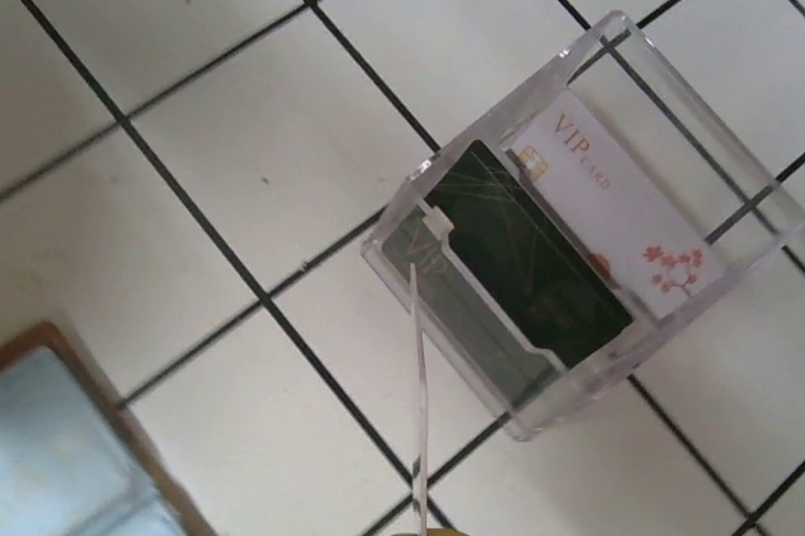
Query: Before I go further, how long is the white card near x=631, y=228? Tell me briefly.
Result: around 8.6 centimeters
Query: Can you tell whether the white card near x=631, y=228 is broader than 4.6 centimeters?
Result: No
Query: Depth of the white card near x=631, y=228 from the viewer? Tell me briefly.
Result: It's 21.7 centimeters away.
